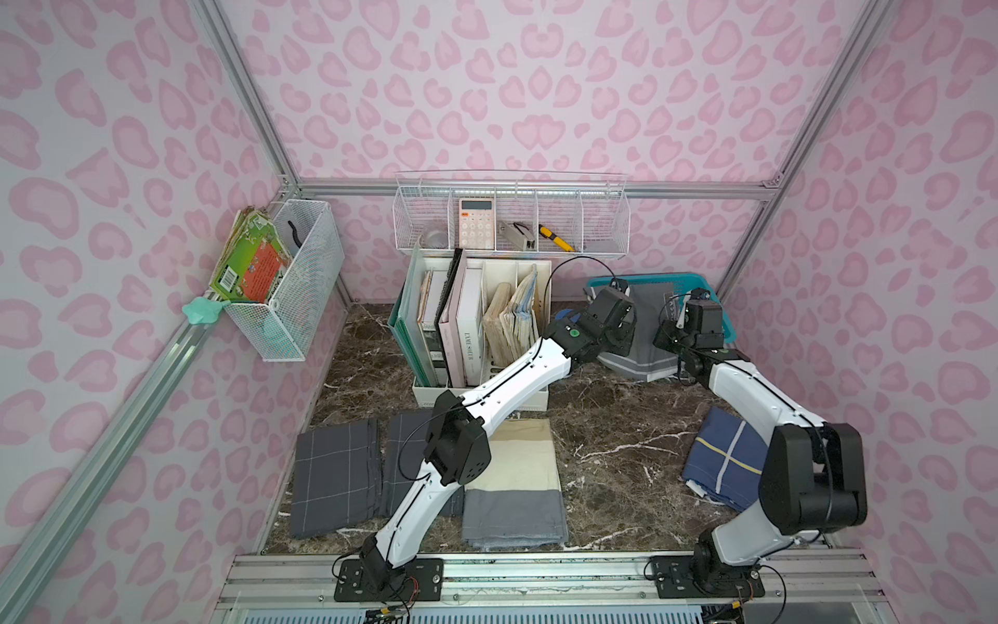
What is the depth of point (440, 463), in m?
0.60
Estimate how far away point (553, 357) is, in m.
0.61
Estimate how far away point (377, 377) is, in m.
1.05
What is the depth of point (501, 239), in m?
1.01
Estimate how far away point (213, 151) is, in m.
0.73
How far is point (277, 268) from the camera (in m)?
0.82
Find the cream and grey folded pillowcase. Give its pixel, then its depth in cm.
(517, 502), 83.0 cm
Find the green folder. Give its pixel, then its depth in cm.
(403, 324), 77.1 cm
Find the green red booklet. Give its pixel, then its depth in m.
(254, 258), 0.748 m
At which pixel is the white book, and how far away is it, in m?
(469, 317), 0.833 m
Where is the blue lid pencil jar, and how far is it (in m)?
(576, 317), 0.684 m
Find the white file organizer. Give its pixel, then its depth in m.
(483, 314), 0.933 m
